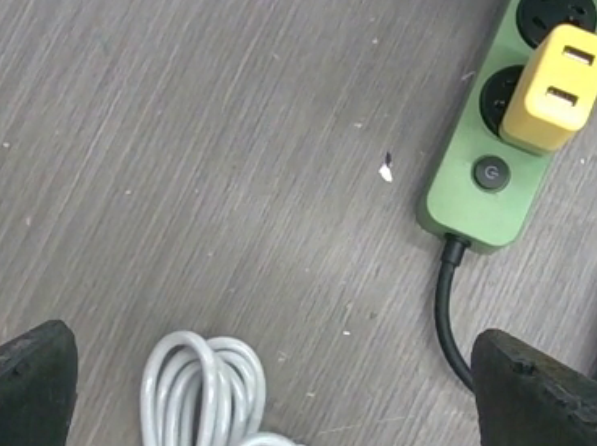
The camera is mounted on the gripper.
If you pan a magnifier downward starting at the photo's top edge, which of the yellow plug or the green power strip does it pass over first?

the yellow plug

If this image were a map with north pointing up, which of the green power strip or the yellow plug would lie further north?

the yellow plug

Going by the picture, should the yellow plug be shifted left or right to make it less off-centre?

left

